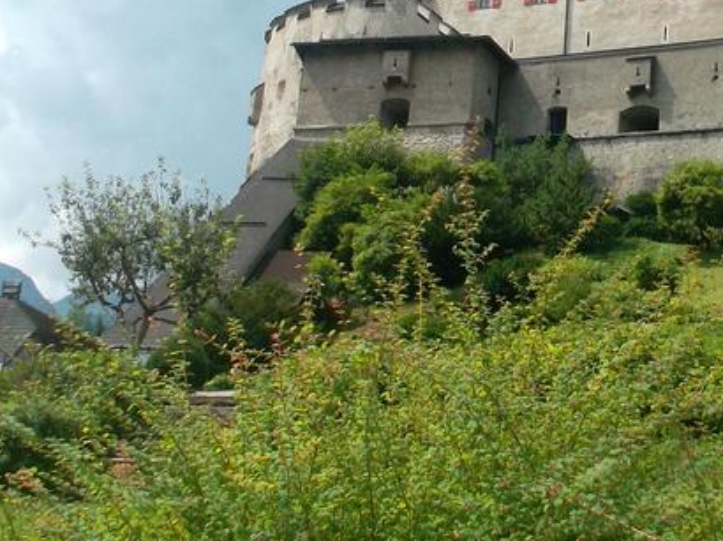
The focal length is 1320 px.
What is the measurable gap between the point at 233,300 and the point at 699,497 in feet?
80.9

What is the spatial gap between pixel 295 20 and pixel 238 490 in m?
53.4

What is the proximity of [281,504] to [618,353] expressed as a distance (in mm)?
1533

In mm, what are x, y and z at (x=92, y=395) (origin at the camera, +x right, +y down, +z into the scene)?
(-1023, 471, 5414)

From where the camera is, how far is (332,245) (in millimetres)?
37103

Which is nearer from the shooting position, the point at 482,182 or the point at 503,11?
the point at 482,182

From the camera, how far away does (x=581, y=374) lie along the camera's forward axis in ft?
16.7

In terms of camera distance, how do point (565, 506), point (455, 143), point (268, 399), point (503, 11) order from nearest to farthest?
point (565, 506) → point (268, 399) → point (455, 143) → point (503, 11)

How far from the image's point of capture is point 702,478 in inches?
182

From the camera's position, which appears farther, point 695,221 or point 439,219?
point 695,221

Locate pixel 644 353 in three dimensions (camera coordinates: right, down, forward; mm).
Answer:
(1195, 354, 5560)

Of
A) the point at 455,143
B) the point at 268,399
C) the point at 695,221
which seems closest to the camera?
the point at 268,399

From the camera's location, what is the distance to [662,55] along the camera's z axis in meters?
45.5

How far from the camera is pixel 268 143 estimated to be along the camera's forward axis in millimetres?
55229

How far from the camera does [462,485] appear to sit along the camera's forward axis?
443cm

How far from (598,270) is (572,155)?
34.3 meters

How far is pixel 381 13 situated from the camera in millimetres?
51980

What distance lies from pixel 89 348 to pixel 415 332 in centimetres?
158

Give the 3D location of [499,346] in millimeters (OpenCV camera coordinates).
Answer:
(561, 305, 5378)

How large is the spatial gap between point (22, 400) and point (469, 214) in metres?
2.23

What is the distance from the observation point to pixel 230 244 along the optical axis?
34.7 metres

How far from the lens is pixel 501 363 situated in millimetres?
5097

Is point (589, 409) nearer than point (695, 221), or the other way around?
point (589, 409)
